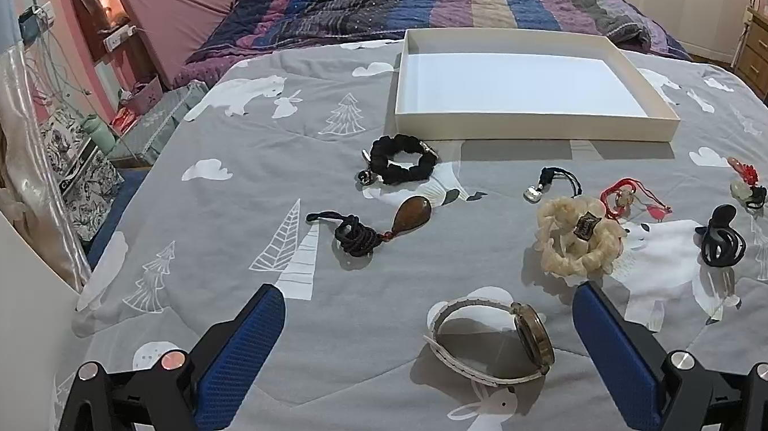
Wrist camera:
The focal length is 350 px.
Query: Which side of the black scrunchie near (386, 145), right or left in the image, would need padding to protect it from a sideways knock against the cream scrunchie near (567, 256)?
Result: Right
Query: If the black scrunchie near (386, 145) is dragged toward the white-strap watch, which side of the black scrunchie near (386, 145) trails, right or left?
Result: Left
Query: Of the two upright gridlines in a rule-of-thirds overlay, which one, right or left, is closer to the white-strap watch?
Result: Right
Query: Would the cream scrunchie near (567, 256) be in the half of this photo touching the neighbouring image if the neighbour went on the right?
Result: Yes
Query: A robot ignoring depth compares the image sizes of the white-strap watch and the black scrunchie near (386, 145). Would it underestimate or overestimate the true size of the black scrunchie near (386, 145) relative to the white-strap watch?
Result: Underestimate
